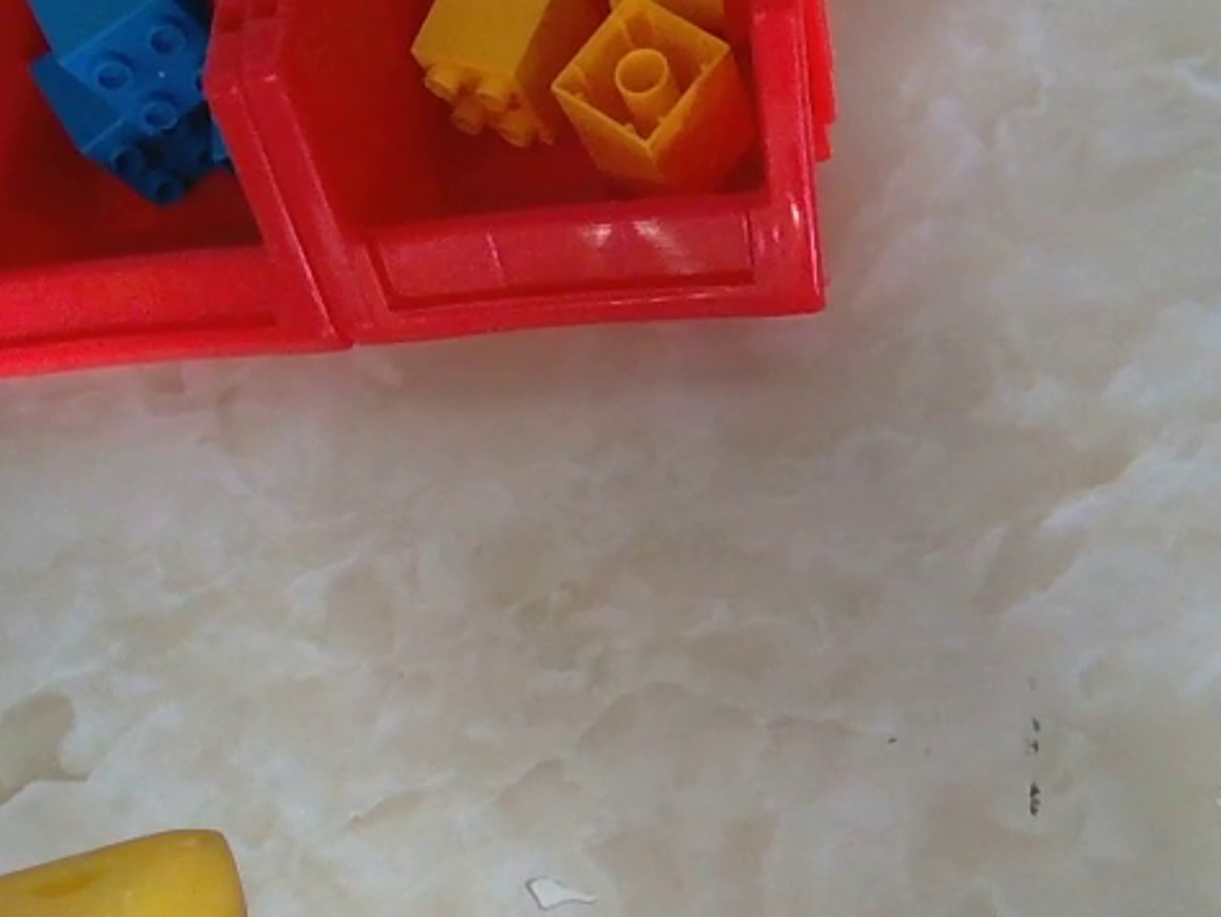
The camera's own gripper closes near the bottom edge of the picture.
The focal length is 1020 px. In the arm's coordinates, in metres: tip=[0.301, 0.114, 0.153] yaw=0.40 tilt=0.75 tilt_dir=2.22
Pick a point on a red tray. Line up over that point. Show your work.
Red tray: pixel (555, 261)
Going straight down, the gripper lands at: (877, 822)
Offset right in the image ≈ -0.065 m
Offset up in the image ≈ 0.125 m
Image right, in the arm's axes = (cos(yaw), sin(yaw)) = (cos(0.40), sin(0.40)) = (0.921, 0.389)
Image up, in the arm's axes = (-sin(yaw), cos(yaw)) = (-0.389, 0.921)
Move = offset right × image right + offset up × image up = -0.065 × (0.921, 0.389) + 0.125 × (-0.389, 0.921) = (-0.108, 0.090) m
New position = tip + move = (0.301, 0.114) + (-0.108, 0.090) = (0.193, 0.204) m
Length of the move = √((-0.108)² + 0.090²) = 0.141 m
Lined up before moving (within 0.02 m)? 0.141 ≥ 0.02, so no
